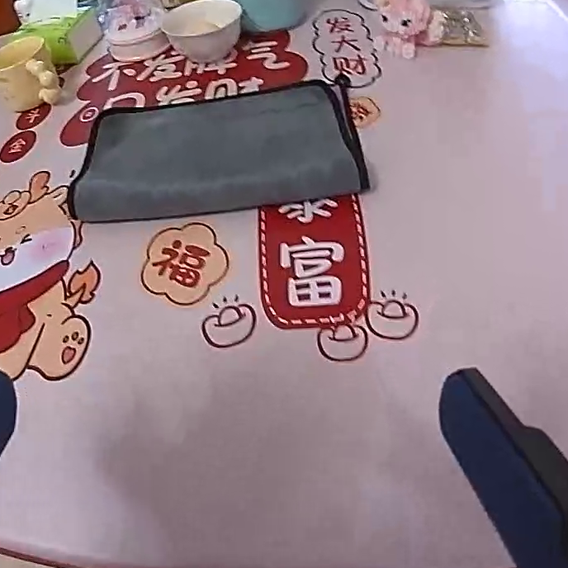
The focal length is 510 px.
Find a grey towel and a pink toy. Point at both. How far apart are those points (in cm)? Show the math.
Grey towel: pixel (282, 145), depth ≈ 51.5 cm
Pink toy: pixel (406, 15), depth ≈ 57.6 cm
Offset in the image plane ≈ 25.2 cm
Depth offset = 57.6 - 51.5 = 6.1 cm
Distance = √(offset in the image plane² + depth offset²) = √(25.2² + 6.1²) = 25.9 cm
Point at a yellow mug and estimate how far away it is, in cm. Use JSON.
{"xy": [21, 71], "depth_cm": 63.3}
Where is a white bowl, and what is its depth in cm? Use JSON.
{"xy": [200, 30], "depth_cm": 67.8}
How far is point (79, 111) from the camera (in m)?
0.660
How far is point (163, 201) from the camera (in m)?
0.486
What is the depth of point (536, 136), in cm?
47.7
